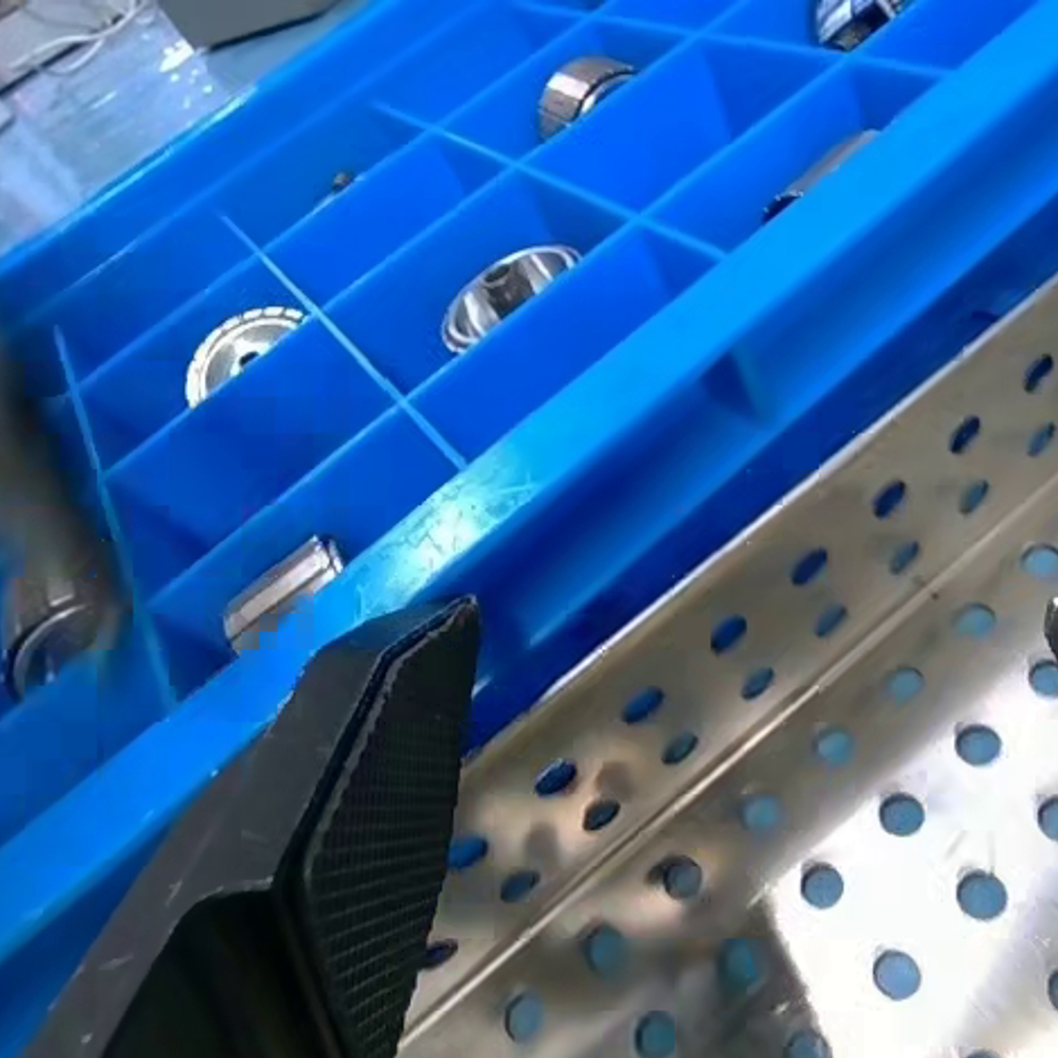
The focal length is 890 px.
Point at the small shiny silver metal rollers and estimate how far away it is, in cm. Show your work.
Location: (501, 287)
Edge pixels: (443, 337), (553, 247)
Size in the image = √((553 - 443)² + (337 - 247)²) = 142 px
Actual size ≈ 2.9 cm
Depth = focal length × actual size / size in the image = 890 × 2.9 / 142 = 18.2 cm
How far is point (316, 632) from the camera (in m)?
0.098
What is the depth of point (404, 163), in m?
0.225
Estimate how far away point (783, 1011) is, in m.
0.117
